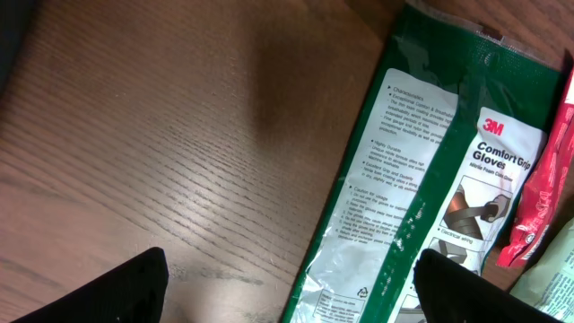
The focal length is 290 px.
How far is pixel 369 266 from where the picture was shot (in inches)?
8.23

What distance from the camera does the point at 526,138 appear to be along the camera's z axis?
0.198 meters

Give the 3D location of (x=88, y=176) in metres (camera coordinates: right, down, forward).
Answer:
(-0.137, 0.010, 0.196)

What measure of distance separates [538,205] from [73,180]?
32.3 cm

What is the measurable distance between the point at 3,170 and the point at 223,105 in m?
0.153

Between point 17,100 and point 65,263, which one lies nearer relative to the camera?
point 17,100

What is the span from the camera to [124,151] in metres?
0.194

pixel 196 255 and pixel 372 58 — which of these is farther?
pixel 196 255

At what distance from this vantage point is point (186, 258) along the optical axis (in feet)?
0.697

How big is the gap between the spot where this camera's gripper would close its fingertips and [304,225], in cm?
11.8

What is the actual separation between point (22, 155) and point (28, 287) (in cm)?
9.9

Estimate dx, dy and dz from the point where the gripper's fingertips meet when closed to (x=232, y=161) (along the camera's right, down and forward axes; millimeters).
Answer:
(-38, -34, 104)

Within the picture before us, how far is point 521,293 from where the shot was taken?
0.221 m

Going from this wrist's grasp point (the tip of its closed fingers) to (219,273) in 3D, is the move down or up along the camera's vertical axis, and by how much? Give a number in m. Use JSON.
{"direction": "down", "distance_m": 0.049}

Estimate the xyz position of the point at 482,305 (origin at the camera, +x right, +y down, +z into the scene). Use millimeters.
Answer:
(41, 31, 62)

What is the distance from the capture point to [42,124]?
187mm

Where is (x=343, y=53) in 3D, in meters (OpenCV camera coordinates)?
(0.034, -0.070, 0.188)

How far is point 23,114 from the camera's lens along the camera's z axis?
18.5 cm

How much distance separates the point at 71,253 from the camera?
0.207 metres

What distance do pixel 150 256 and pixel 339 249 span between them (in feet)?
0.477

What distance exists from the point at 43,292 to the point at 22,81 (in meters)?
0.151

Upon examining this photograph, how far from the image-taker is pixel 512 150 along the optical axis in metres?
0.197

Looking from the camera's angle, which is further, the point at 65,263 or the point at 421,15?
the point at 65,263

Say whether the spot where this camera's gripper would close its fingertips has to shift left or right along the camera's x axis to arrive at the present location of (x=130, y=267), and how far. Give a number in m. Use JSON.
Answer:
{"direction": "left", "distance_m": 0.042}

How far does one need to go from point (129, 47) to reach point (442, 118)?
204 mm
